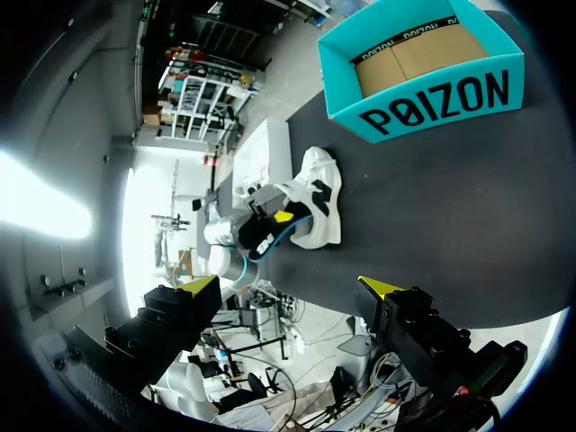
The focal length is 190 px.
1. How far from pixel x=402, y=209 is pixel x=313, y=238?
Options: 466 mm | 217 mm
217 mm
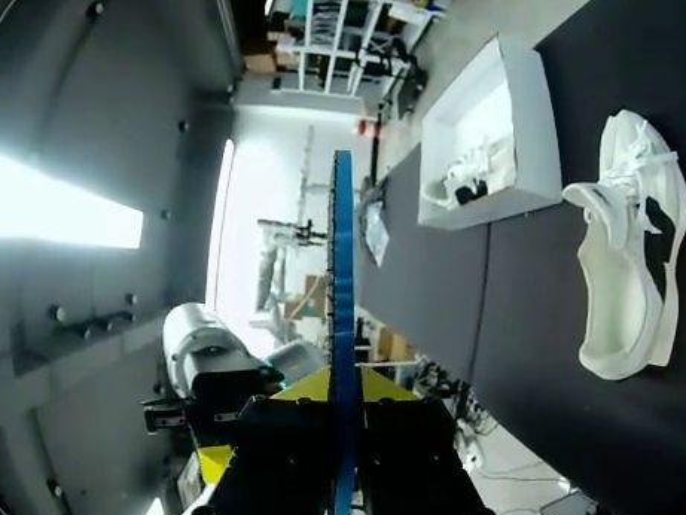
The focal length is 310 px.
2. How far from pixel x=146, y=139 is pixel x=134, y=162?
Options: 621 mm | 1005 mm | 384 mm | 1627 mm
384 mm
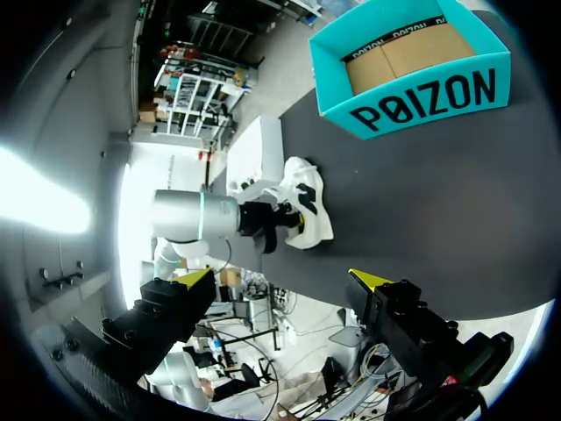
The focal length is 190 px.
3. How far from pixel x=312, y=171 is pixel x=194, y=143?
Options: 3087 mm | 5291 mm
5291 mm
